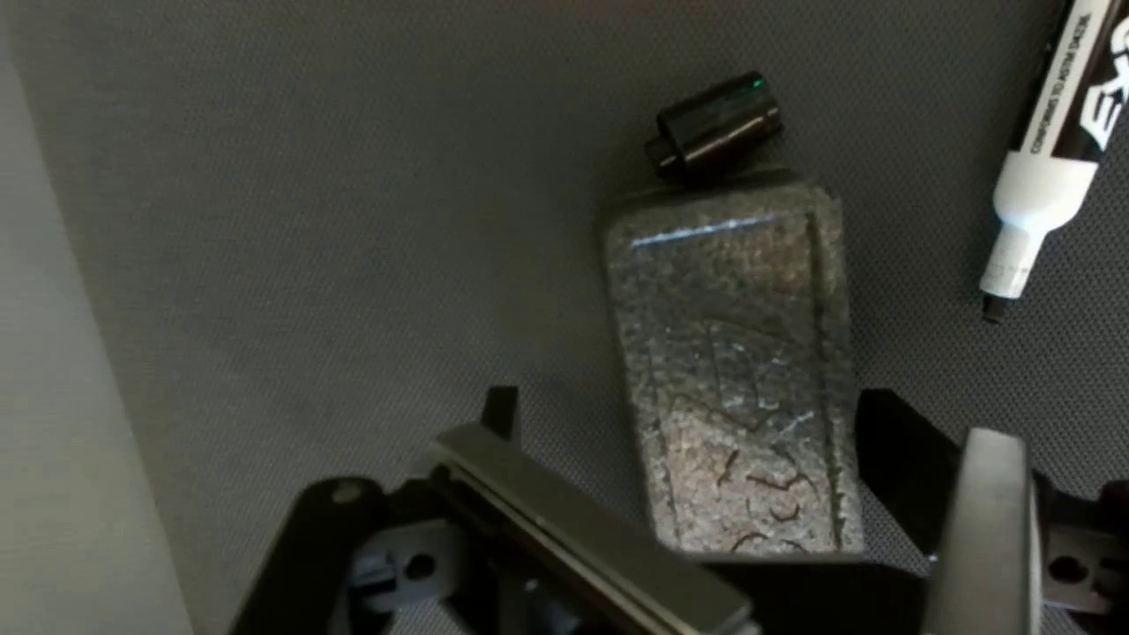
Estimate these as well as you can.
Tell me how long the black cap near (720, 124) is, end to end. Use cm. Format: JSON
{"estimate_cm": 3}
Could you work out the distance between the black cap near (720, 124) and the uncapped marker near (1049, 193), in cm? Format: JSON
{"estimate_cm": 7}
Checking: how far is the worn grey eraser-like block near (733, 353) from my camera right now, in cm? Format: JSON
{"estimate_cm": 14}
